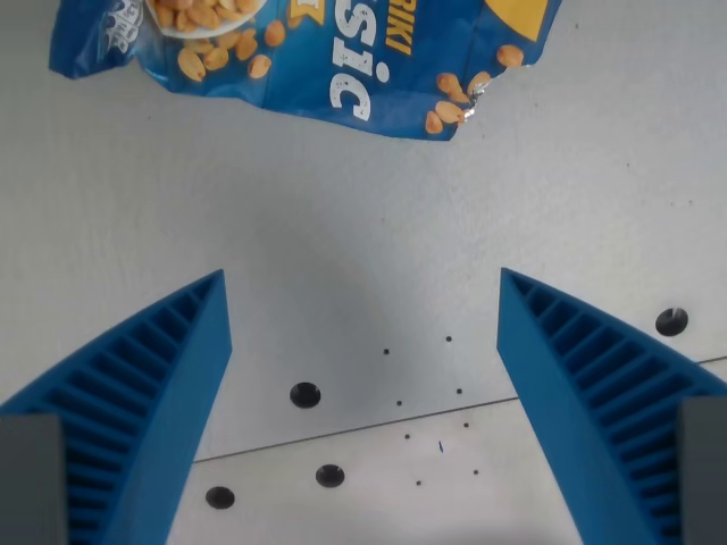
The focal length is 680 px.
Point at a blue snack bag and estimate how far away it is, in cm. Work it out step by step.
Location: (402, 68)
Endpoints: (52, 69), (503, 69)
Size in the image = 503 - 52 = 451 px
Physical size ≈ 18.9 cm
Depth = focal length × physical size / size in the image = 680 × 18.9 / 451 = 28.5 cm
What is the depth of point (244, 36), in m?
0.310
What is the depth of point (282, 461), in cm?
41.8
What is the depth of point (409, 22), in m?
0.294
